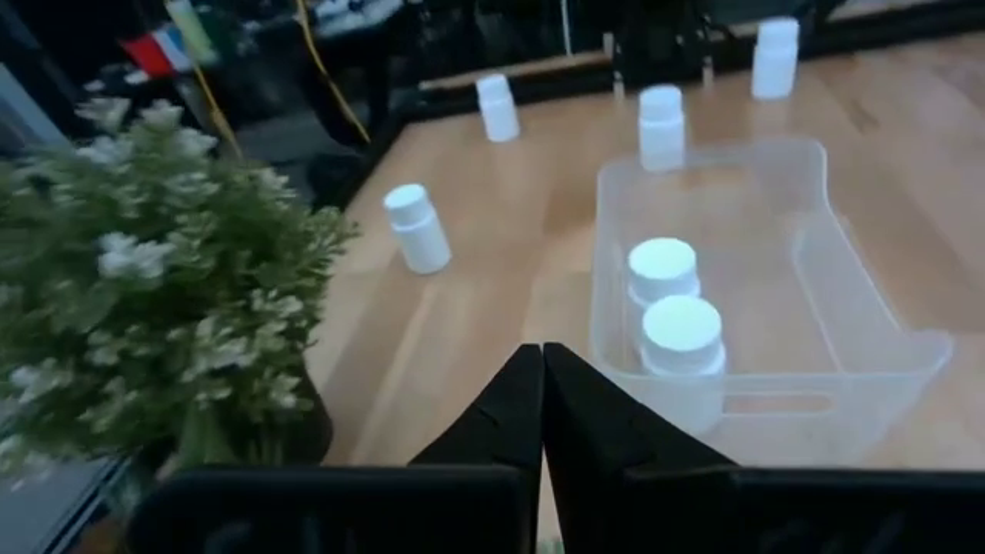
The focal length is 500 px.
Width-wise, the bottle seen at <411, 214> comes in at 39 mm.
